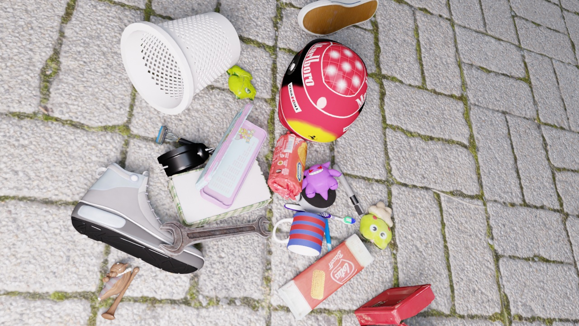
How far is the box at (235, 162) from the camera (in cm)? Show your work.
Edges: (251, 104), (201, 196)
Actual size across the line of sight: about 21.8 cm
Size in the image = sqrt((251 - 201)^2 + (196 - 104)^2) = 105 px
Focal length: about 420 px
Depth = focal length * actual size / size in the image = 420 * 21.8 / 105 = 87.2 cm
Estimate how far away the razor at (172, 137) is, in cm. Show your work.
Edges: (158, 131), (212, 154)
Actual size across the line of sight: about 12.9 cm
Size in the image = sqrt((212 - 158)^2 + (154 - 131)^2) = 59 px
Depth = focal length * actual size / size in the image = 420 * 12.9 / 59 = 91.8 cm
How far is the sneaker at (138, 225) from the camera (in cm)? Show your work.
Edges: (74, 207), (203, 263)
Actual size across the line of sight: about 27.4 cm
Size in the image = sqrt((203 - 74)^2 + (263 - 207)^2) = 141 px
Depth = focal length * actual size / size in the image = 420 * 27.4 / 141 = 81.6 cm
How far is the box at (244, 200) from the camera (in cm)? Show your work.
Edges: (174, 204), (264, 178)
Actual size across the line of sight: about 20.3 cm
Size in the image = sqrt((264 - 174)^2 + (204 - 178)^2) = 94 px
Depth = focal length * actual size / size in the image = 420 * 20.3 / 94 = 90.7 cm
